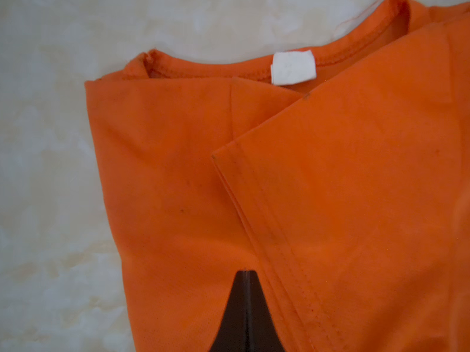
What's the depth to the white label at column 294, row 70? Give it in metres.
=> About 0.12 metres from the camera.
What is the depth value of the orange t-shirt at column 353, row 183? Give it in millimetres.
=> Somewhere near 128 millimetres.
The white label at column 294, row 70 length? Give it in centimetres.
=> About 3 centimetres, I think.
